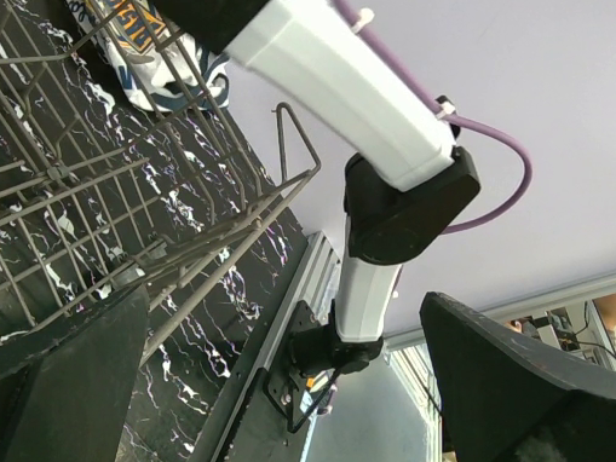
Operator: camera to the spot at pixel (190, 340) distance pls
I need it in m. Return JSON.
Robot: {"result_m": 0.532}
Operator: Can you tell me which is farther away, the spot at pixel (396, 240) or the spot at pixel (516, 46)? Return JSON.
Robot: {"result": "spot at pixel (516, 46)"}
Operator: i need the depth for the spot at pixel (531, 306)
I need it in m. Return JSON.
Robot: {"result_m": 0.902}
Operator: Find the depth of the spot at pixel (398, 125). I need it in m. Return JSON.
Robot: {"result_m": 0.330}
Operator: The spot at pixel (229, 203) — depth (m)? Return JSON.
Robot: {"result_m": 0.706}
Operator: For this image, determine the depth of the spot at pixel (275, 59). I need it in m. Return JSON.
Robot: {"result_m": 0.280}
